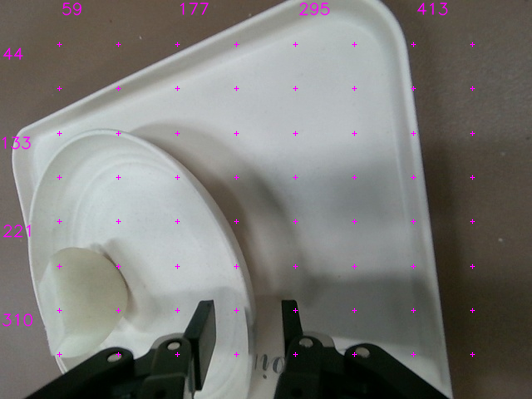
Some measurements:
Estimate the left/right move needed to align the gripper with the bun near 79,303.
Left 0.101 m.

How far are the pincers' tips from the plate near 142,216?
Approx. 0.090 m.

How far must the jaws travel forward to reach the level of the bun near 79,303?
Approx. 0.026 m.

